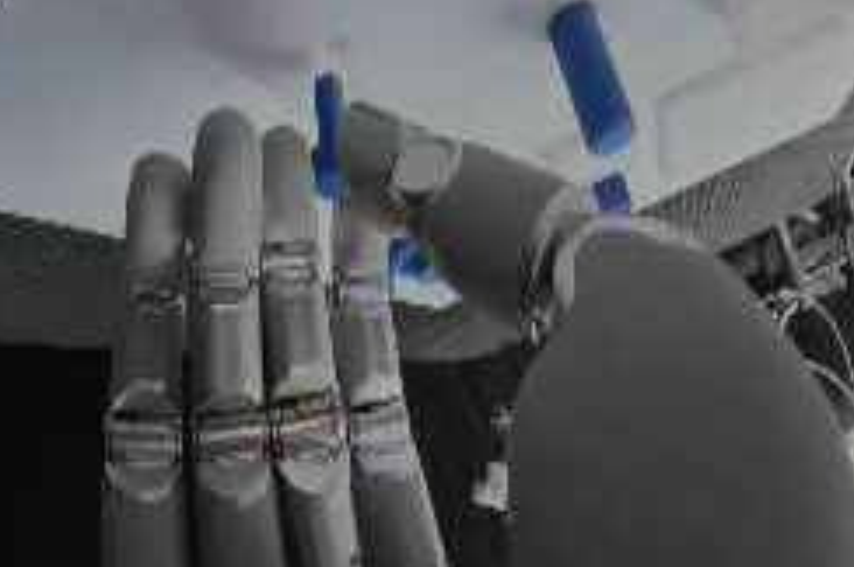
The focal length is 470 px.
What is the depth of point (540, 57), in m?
0.157
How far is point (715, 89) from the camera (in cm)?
20.8
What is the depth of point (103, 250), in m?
0.183
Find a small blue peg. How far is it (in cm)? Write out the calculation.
Position in the image: (589, 75)
Endpoints: (566, 3), (617, 152)
Apparent size = √((617 - 566)² + (152 - 3)²) = 157 px
Actual size ≈ 4.2 cm
Distance from the camera = focal length · actual size / apparent size = 470 · 4.2 / 157 = 12.6 cm
